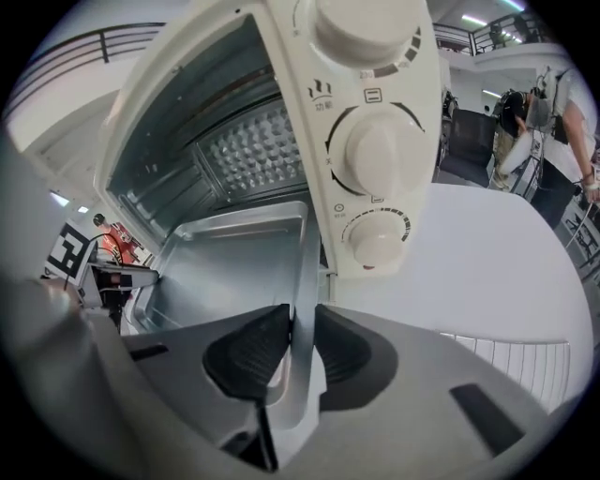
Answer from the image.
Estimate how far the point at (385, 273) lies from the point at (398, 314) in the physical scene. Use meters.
0.05 m
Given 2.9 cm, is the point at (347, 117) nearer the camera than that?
no
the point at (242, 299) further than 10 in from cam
no
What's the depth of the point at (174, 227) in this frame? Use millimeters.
245 mm
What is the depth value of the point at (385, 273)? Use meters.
0.14 m
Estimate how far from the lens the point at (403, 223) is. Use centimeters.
9 cm
